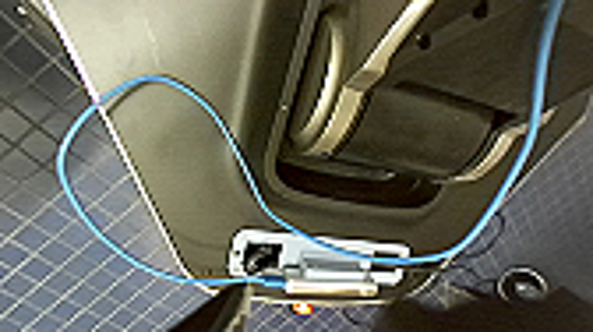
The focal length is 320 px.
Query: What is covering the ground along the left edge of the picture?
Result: Dark square tiles
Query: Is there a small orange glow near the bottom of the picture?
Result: Yes, a small orange glow shows near the bottom.
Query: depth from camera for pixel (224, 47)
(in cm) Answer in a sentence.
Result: Seen from the camera, pixel (224, 47) lies at a depth of 27.8 centimeters.
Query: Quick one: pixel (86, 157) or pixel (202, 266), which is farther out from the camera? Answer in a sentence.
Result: Ranking pixel (202, 266) and pixel (86, 157) by depth, the farther comes out as pixel (86, 157).
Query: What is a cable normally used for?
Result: A cable is normally used to carry power or data between devices.
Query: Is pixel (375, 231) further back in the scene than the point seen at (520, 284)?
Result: No
